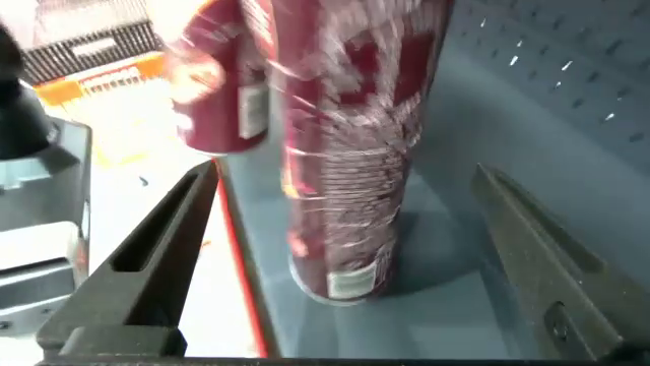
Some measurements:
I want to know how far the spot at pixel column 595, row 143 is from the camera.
27.6cm
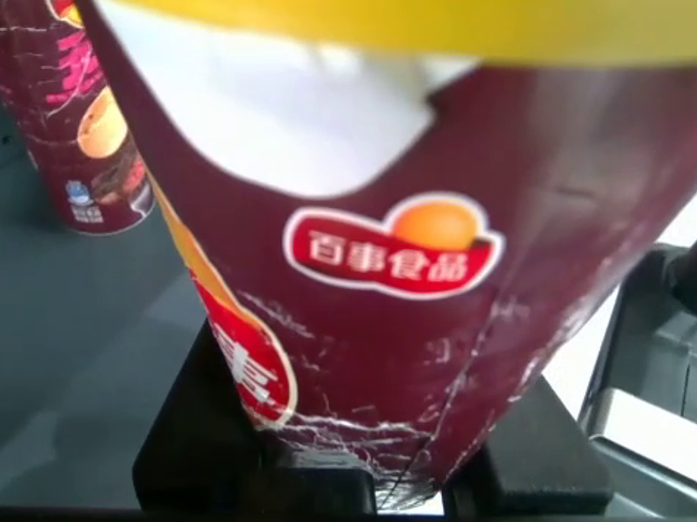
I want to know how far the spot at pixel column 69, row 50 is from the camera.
20.3cm
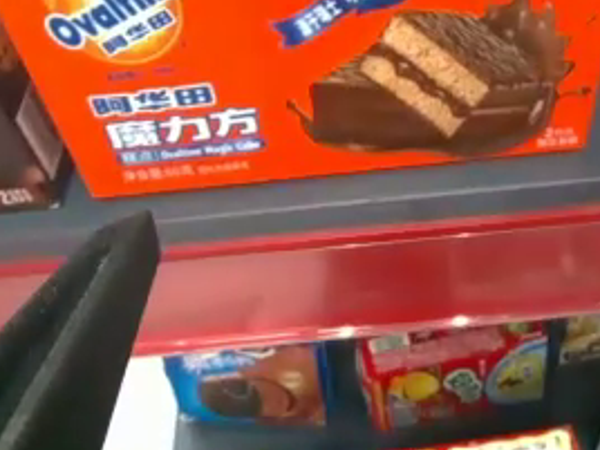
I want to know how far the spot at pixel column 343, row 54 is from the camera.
21.7cm
